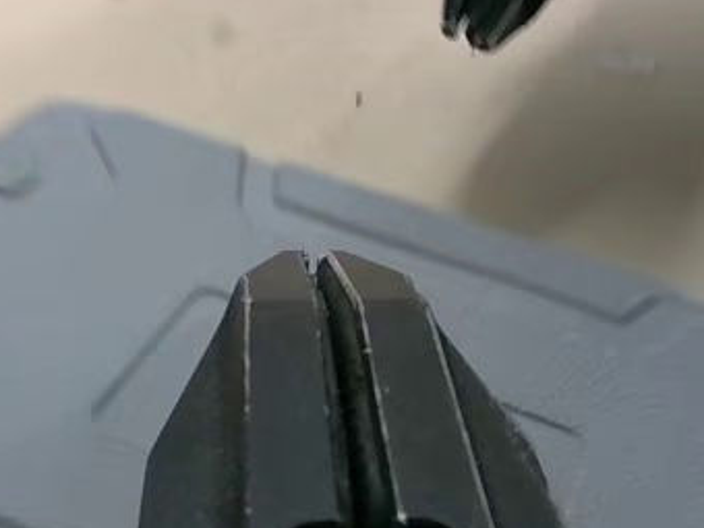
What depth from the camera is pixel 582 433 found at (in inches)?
4.41

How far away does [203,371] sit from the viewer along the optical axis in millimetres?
69

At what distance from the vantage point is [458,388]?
6.9 centimetres

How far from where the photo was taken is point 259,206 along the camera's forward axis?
0.482 ft

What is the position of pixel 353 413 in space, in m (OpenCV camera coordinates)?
(0.000, 0.012, 0.066)

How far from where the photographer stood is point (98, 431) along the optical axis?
0.103 metres

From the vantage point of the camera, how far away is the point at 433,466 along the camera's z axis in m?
0.061

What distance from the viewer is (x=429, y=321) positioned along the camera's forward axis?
0.244 feet

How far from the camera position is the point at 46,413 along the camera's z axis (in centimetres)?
10.5

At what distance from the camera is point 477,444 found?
64mm
